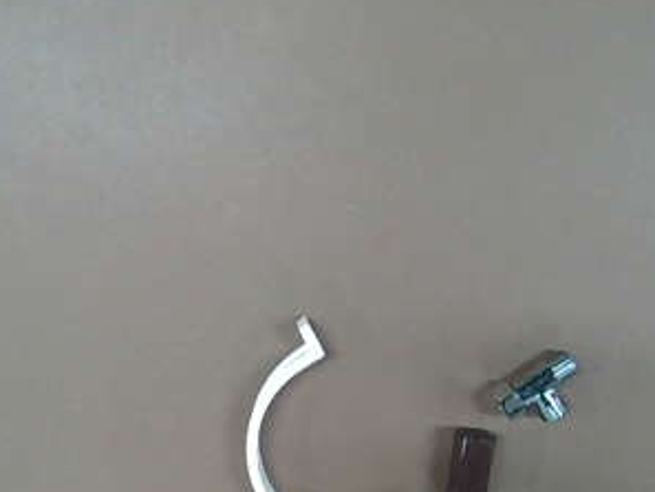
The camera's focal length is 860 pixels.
Prompt: Looking at this photo, what's the depth of point [7, 124]? No need to be exact.
Response: 59 cm.

Prompt: Give me the range from the camera to point [598, 418]. No need to be exact.
Response: 61 cm.

Prompt: how far away is point [598, 418] from point [409, 239]
No need to be exact.
Response: 19 cm.

Prompt: Could you estimate how far point [256, 312] is from the camera? No need to be exact.
Response: 60 cm.

